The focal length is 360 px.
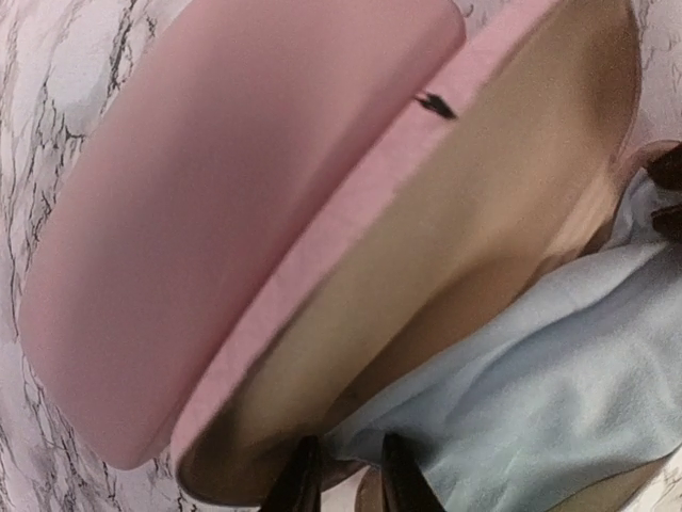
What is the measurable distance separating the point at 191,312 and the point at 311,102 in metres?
0.052

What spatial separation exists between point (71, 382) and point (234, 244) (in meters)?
0.070

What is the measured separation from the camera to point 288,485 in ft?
0.222

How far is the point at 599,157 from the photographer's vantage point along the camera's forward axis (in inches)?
3.16

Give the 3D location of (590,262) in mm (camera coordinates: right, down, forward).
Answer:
(61, 0, 76)

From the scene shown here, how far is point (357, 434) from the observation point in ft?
0.289

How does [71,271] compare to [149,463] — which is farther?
[149,463]

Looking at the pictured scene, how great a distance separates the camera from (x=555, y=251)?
8.4cm

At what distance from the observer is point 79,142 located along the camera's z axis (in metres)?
0.111

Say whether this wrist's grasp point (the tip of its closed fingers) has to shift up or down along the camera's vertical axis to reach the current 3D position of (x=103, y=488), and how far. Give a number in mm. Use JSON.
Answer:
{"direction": "down", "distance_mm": 54}

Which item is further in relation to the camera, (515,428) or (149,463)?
(149,463)

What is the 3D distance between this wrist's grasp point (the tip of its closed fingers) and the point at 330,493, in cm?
3.2

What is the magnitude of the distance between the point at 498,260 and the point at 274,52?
6.9 cm

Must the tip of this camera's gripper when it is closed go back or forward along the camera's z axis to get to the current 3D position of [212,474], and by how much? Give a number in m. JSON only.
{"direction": "back", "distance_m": 0.020}

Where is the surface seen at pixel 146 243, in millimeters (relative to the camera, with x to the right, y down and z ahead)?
(-47, -5, 75)

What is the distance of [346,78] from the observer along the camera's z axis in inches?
2.71

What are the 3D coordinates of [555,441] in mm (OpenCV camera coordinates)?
(54, 46, 76)

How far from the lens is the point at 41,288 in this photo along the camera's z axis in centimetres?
8.1

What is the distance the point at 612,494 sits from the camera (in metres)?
0.071

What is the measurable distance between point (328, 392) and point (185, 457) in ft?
0.115

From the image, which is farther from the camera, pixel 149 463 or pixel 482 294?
pixel 149 463

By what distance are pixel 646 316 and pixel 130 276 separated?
5.03 inches

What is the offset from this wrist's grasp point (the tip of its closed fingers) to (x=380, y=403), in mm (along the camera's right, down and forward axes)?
(7, -18, -7)

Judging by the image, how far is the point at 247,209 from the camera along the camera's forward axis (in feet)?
0.235

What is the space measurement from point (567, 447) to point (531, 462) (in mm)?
11
